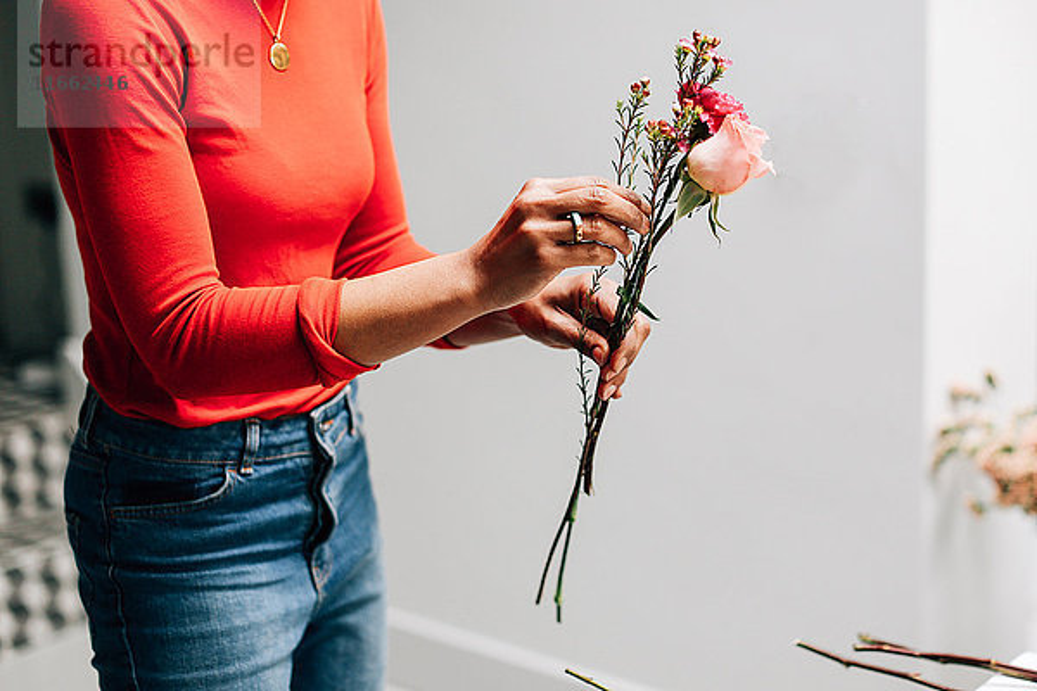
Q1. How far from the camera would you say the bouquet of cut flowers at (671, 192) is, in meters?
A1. Approximately 1.200 meters.

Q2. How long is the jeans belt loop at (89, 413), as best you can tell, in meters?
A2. It comes to about 0.057 meters.

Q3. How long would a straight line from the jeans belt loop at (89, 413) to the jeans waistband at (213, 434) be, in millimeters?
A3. Best guess: 123 millimeters.

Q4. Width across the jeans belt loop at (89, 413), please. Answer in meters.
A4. That'd be about 0.014 meters.

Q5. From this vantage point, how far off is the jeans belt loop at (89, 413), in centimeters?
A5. The jeans belt loop at (89, 413) sits about 146.0 centimeters away.

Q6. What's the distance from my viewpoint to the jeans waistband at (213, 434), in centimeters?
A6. Somewhere near 142.9 centimeters.

